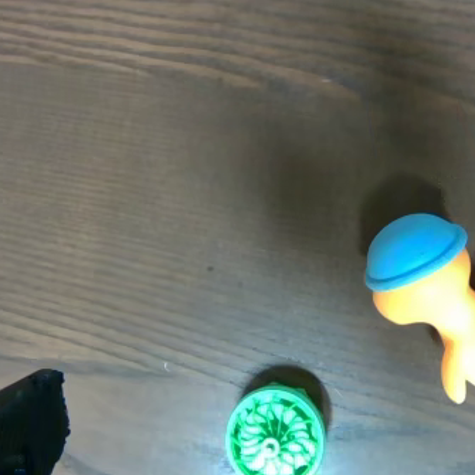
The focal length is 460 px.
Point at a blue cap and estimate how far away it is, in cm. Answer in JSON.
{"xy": [421, 240], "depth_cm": 21.4}
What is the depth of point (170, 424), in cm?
26.5
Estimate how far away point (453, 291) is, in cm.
21.5
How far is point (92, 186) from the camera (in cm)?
29.3
